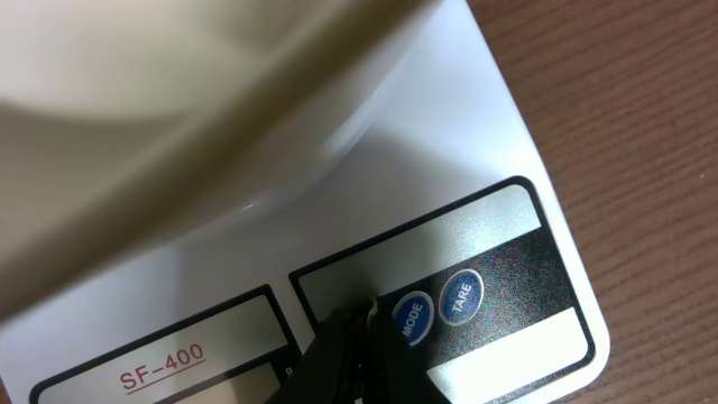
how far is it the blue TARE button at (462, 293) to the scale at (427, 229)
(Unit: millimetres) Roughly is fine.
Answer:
Around 20mm, point to point.
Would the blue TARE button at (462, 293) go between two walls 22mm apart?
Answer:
yes
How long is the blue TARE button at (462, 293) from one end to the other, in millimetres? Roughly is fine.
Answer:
16mm.
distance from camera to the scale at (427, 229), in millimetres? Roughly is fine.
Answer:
Close to 96mm.
